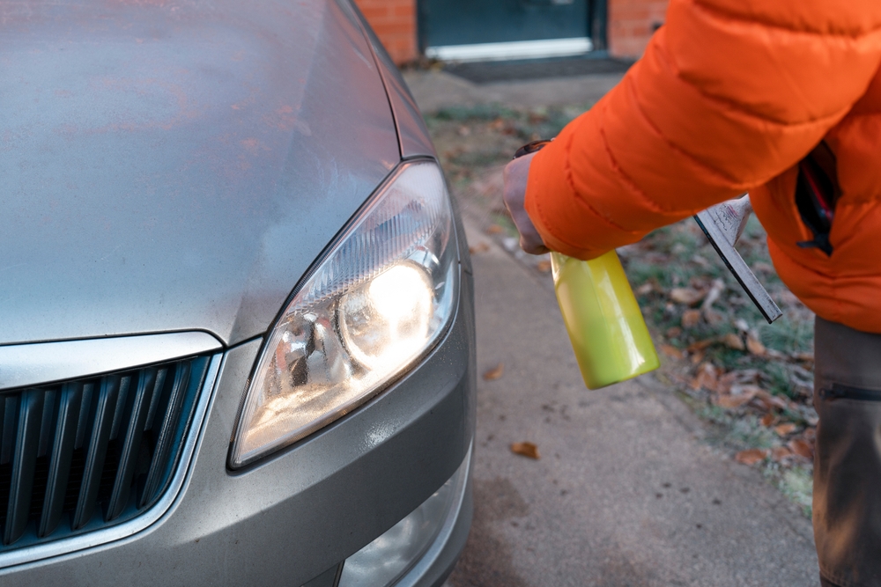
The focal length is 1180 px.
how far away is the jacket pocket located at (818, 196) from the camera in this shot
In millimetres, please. Approx. 1155 mm.
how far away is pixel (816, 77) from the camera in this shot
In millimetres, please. Approx. 1017 mm.
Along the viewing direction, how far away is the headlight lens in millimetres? Approx. 1363 mm.
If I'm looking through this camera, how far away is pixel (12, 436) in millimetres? Approx. 1231 mm.
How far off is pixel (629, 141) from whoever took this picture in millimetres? Approx. 1089 mm.
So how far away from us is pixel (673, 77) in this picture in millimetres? Approx. 1048 mm.
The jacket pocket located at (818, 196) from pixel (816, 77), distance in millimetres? Approx. 172 mm.
